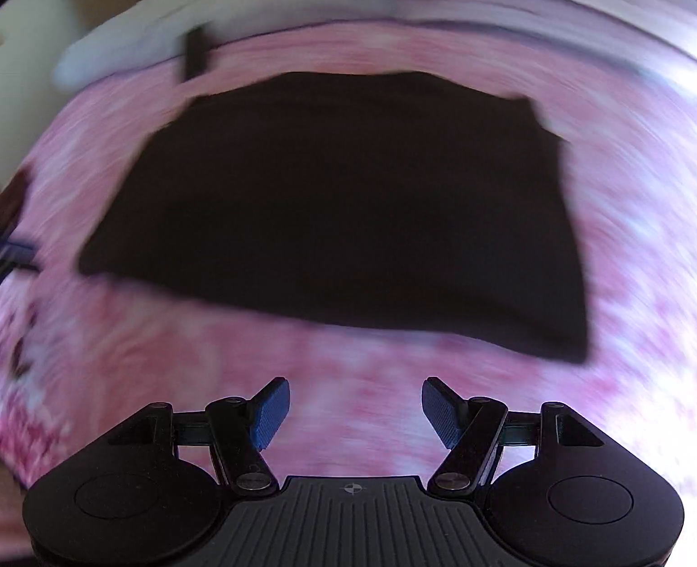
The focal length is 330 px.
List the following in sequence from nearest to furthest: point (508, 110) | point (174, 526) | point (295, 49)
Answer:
1. point (174, 526)
2. point (508, 110)
3. point (295, 49)

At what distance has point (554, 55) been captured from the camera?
398 mm

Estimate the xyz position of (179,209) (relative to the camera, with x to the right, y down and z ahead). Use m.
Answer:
(-0.185, -0.082, 0.331)

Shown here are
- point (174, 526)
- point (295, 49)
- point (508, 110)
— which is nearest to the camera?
point (174, 526)

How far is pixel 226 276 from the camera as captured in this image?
0.283 metres

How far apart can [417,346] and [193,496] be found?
208 millimetres

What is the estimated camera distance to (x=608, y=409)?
19.3 cm

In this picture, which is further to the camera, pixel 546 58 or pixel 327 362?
pixel 546 58

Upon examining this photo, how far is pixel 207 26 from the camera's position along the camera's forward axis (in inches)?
19.99

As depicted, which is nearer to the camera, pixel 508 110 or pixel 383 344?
pixel 383 344

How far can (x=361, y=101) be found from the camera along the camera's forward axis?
37.2cm

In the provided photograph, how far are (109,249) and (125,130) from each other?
286 millimetres

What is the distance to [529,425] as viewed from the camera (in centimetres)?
8.1

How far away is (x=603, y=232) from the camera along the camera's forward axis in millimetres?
262

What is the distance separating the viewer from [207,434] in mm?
79

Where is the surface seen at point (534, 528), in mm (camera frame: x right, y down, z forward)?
(32, 40, 39)

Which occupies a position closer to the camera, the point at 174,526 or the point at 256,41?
the point at 174,526

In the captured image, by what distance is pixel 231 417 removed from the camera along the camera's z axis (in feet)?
0.271

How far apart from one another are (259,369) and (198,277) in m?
0.107

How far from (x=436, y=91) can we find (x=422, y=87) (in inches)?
0.70

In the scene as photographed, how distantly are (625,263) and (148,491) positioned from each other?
0.369 m

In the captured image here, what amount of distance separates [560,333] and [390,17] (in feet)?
1.908

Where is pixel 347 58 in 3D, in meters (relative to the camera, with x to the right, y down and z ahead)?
(-0.001, -0.344, 0.433)
